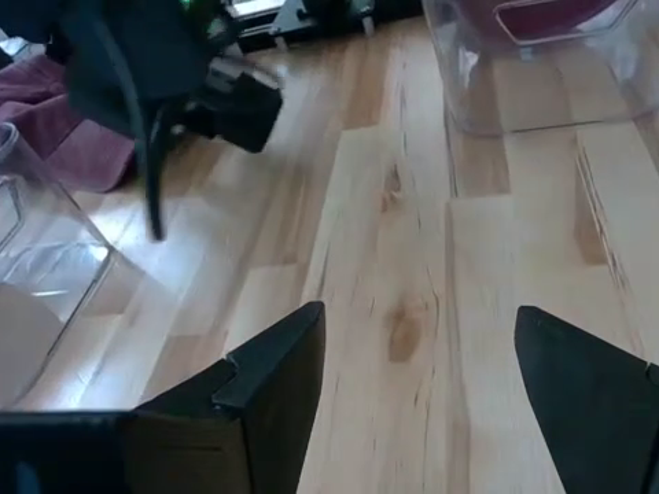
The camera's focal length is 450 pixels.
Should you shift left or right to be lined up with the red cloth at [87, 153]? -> left
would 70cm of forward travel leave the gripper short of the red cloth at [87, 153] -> no
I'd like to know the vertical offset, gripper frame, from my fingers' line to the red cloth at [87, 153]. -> 0.2cm up
